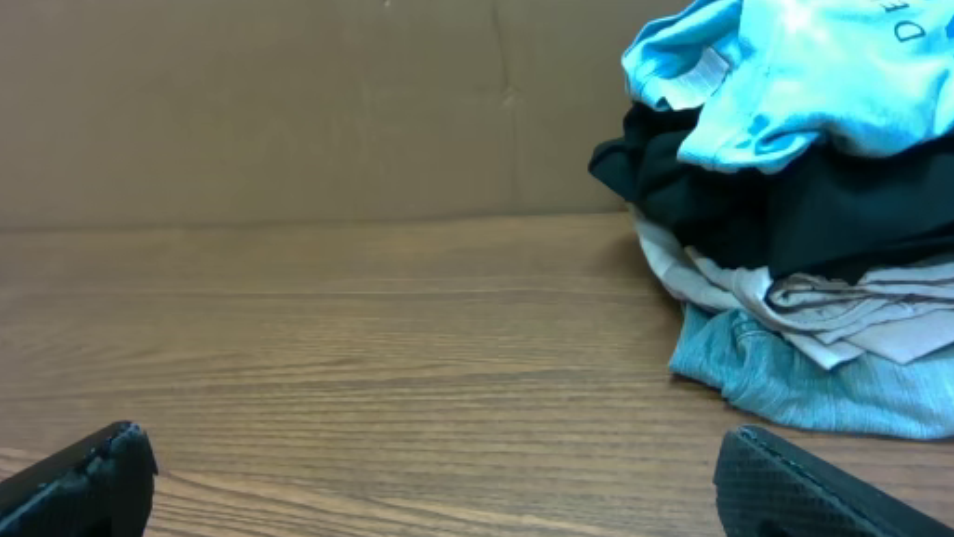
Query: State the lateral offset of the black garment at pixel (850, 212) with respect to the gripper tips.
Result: right 20.0 centimeters
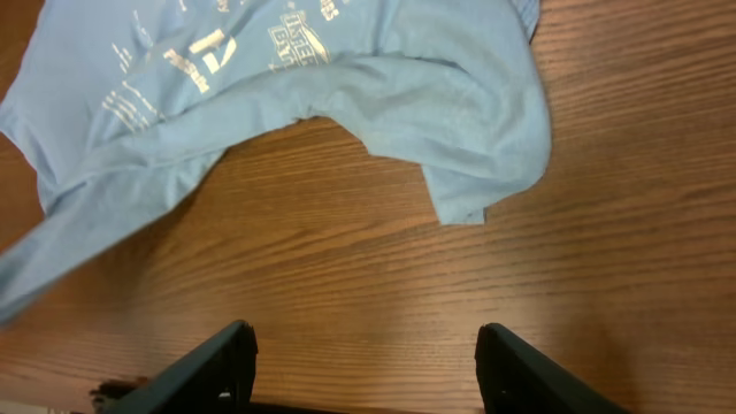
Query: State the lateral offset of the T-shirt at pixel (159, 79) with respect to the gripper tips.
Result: left 22.2 centimeters
